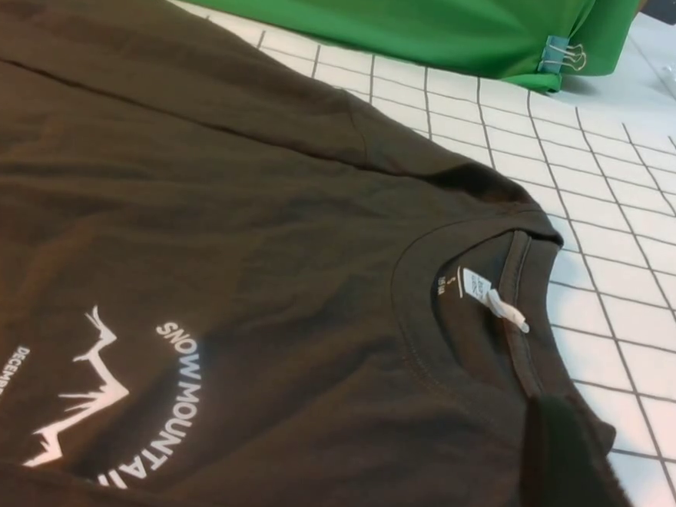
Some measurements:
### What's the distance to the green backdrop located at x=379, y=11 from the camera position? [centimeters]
Approximately 61.7 centimeters.

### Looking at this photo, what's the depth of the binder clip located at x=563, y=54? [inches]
24.9 inches or so.

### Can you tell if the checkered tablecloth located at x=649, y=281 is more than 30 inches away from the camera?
No.

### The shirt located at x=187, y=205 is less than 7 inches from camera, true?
No.

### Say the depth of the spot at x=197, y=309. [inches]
Roughly 13.0 inches.

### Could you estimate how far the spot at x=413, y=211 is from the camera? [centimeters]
43.2 centimeters, roughly.

